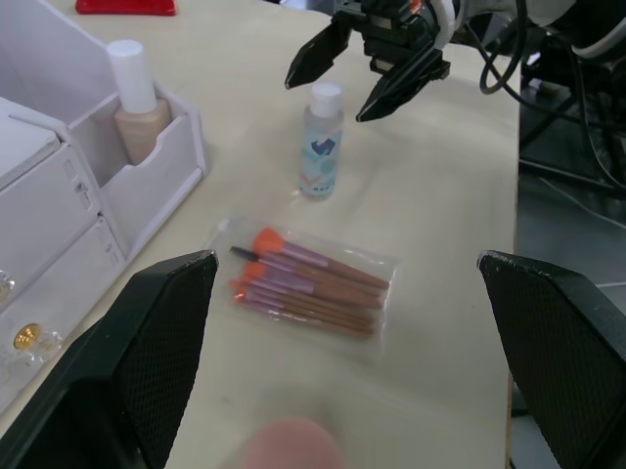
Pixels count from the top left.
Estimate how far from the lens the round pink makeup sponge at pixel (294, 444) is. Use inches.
8 in
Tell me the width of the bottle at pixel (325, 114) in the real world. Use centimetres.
3 cm
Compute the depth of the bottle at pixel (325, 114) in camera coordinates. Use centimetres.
29 cm
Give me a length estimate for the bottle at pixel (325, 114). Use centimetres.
10 cm
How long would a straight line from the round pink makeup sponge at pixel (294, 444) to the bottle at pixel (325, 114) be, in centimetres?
22 cm
